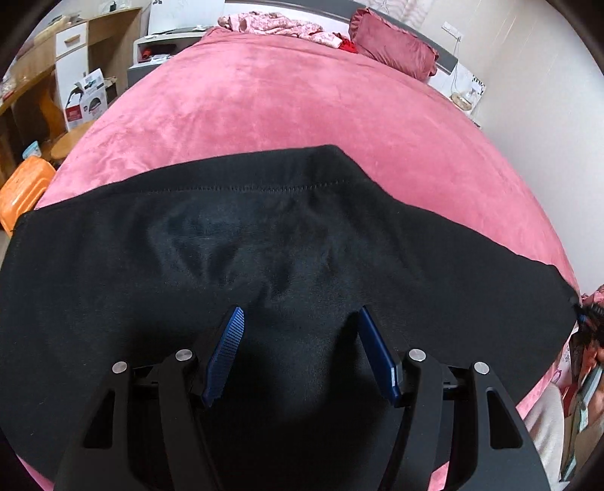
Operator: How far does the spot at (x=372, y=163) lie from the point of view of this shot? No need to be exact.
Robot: Around 10in.
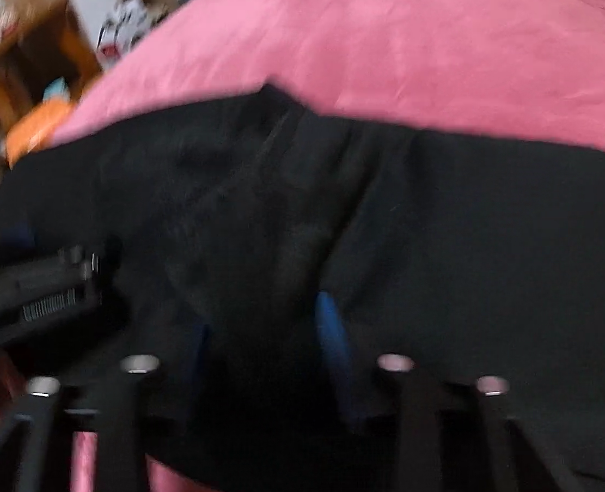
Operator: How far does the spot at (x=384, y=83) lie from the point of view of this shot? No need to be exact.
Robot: Around 10in.
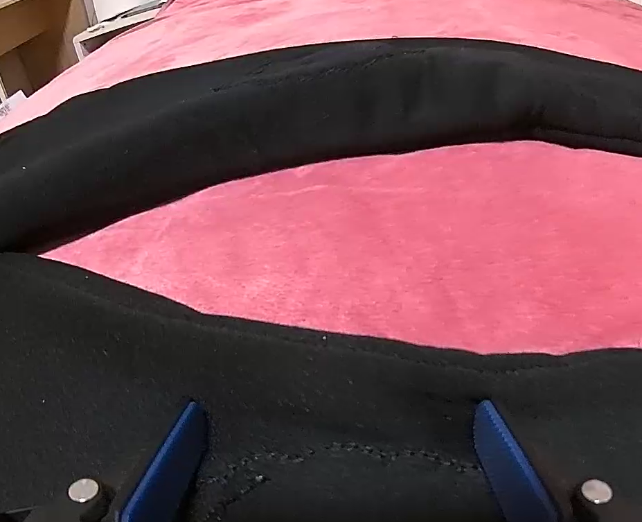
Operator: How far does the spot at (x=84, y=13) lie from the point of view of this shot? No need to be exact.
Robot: Around 60in.
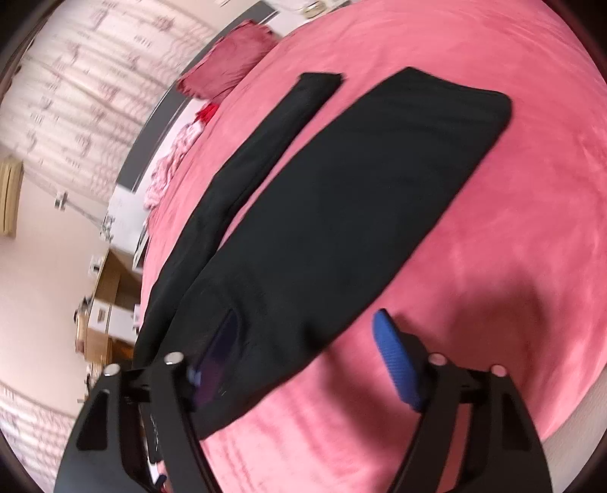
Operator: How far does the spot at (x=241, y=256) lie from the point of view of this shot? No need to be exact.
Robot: Around 10in.
